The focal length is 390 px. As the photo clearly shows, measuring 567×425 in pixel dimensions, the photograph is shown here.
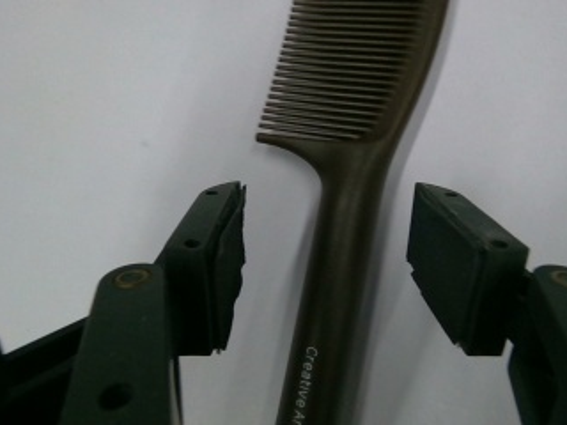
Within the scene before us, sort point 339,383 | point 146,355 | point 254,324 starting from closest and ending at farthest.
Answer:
point 146,355 → point 339,383 → point 254,324

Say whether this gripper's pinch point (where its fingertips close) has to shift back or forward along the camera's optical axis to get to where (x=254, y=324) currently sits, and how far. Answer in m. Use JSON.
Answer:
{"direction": "forward", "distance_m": 0.024}

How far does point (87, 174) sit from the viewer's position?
15.4 cm

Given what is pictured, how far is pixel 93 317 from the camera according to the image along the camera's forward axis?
2.47 inches

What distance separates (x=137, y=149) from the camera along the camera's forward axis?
15.0cm

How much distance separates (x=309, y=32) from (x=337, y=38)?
10 mm

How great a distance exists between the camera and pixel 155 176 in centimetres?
14.7

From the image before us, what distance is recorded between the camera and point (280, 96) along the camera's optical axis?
0.130m

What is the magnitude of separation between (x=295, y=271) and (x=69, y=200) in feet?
0.311

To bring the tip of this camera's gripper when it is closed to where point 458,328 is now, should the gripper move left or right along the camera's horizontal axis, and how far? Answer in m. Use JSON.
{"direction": "right", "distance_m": 0.020}

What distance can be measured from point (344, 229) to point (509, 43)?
80 millimetres

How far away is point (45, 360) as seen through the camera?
0.067 metres

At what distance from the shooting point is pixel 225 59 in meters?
0.143

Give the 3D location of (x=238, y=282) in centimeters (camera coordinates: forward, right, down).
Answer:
(9.9, -1.1, 1.8)

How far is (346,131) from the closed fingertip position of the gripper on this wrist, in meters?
0.030

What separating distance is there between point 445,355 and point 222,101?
11.5 cm

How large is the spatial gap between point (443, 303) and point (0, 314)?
17.0 cm

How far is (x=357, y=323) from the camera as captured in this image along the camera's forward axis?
0.385 feet

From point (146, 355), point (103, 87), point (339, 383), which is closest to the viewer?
point (146, 355)

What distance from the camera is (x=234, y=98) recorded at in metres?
0.141

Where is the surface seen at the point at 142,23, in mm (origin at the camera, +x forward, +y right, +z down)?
(152, -55, -74)

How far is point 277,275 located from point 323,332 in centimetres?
2.8

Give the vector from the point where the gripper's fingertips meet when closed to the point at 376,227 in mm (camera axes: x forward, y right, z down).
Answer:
(12, 15, 3)

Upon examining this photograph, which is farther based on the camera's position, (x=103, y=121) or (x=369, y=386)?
(x=103, y=121)

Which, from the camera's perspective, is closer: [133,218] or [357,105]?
[357,105]

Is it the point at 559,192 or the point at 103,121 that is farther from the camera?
the point at 103,121

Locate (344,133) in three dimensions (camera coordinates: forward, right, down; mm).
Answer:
(121, 20, -25)
